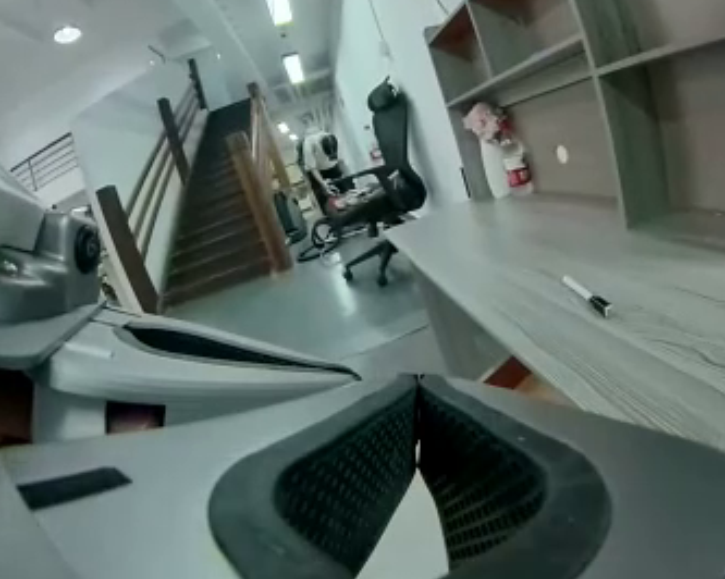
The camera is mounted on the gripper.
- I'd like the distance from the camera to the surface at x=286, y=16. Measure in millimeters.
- 2384 mm
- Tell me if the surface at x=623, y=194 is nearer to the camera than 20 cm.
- no
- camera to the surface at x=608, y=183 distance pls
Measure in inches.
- 22.7 in
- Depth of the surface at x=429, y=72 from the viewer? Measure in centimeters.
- 124.4 cm
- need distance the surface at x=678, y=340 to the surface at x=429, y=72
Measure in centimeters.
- 144.9 cm
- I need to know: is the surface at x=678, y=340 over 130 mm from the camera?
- yes
